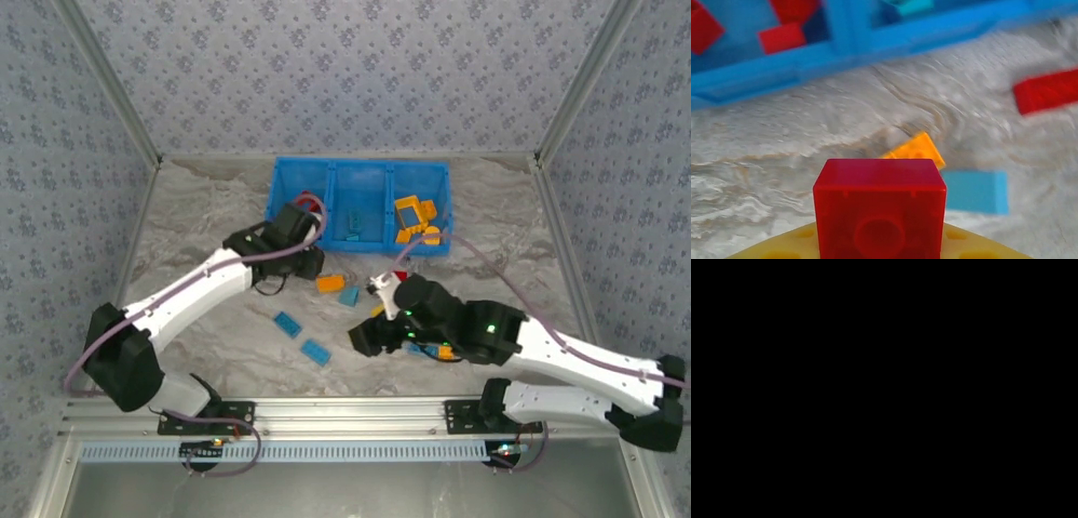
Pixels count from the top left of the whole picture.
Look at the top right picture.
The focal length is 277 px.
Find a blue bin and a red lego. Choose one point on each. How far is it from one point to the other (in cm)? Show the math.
Blue bin: at (746, 84), depth ≈ 19.3 cm
Red lego: at (1055, 89), depth ≈ 24.0 cm
Gap in the image plane ≈ 24.8 cm
Depth gap = 24.0 − 19.3 = 4.7 cm
Total distance = √(gap in the image plane² + depth gap²) = √(24.8² + 4.7²) = 25.2 cm
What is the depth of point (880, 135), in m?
0.24
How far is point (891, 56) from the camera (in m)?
0.22
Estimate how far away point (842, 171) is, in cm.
6.8
